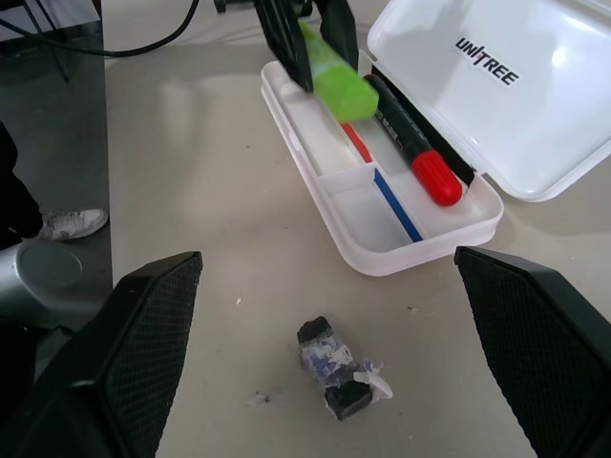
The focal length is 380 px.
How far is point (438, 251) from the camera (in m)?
0.20
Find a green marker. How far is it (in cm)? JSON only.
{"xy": [336, 77], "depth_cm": 23.7}
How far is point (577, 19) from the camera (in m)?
0.21
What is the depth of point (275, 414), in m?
0.16
